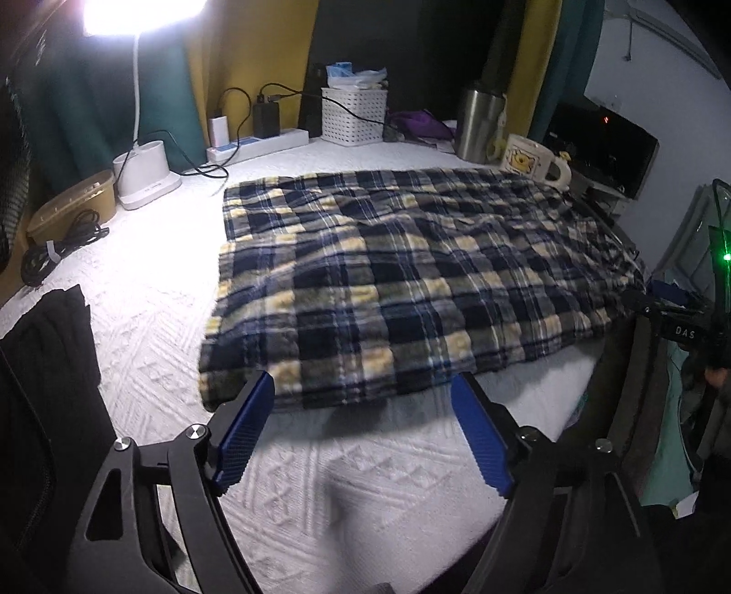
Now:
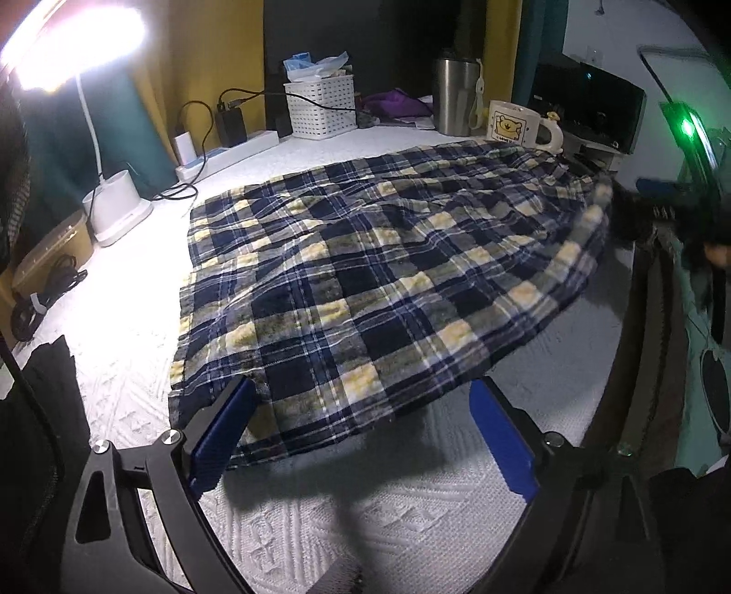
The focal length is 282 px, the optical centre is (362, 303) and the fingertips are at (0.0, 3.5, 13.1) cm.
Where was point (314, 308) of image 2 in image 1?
[347, 288]
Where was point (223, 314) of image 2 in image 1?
[264, 283]
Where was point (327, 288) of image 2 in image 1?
[361, 274]
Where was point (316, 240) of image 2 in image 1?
[354, 235]
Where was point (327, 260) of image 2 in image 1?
[364, 253]
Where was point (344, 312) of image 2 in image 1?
[373, 296]
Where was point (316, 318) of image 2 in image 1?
[348, 297]
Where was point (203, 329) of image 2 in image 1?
[243, 294]
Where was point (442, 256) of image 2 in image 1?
[461, 270]
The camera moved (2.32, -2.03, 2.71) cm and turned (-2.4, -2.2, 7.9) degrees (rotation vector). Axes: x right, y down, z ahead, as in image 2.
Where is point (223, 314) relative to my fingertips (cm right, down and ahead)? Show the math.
Match in image 1: (264, 283)
Lens distortion: too large to triangulate
Depth by eye ~ 15.0 cm
Right of the camera ~ -8.1 cm
Down from the camera ~ 0.6 cm
Offset = (right, down, depth) - fingertips = (-8.1, 0.6, 15.0) - (0.0, 3.5, 13.1) = (-8.1, -2.9, 1.9) cm
Would closing now pinch that exact spot? no
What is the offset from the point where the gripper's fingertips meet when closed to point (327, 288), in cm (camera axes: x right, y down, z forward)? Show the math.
Match in image 1: (361, 274)
Lens distortion: small
Without the rotation = (361, 274) rotated by (2.4, 2.2, -7.9) degrees = (367, 262)
Disparity in x = 367 - 327 = 40 px
Pixels from centre = 367 - 362 = 5 px
Depth = (focal length * move right - pixels from centre * move ahead) / disparity = (282 * 2.32 - 5 * 2.71) / 40 = (654.24 - 13.55) / 40 = 640.69 / 40 = 16.0 cm
Right of the camera = (x - centre x) * depth / focal length = (327 - 362) * 16.0 / 282 = -2.0 cm
Down from the camera = (y - centre y) * depth / focal length = (288 - 303) * 16.0 / 282 = -0.9 cm
Offset = (right, down, depth) - fingertips = (-2.0, -0.9, 16.0) - (0.0, 3.5, 13.1) = (-2.0, -4.4, 2.9) cm
Would closing now pinch that exact spot? no
